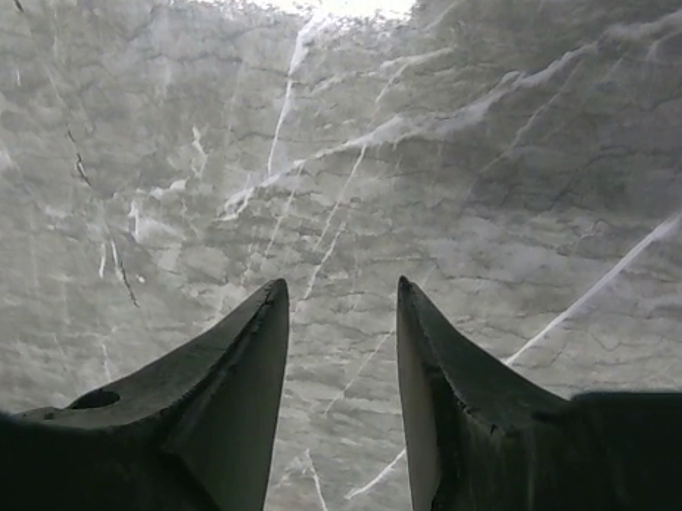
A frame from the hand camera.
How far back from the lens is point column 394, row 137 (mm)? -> I'd say 159 mm.
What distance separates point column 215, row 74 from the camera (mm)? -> 164 mm.
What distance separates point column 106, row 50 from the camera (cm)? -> That's 17.2 cm.
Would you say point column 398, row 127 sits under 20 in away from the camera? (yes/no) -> yes
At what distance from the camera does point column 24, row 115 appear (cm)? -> 20.5 cm from the camera.
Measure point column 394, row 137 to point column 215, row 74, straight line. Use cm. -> Looks like 5.4 cm.
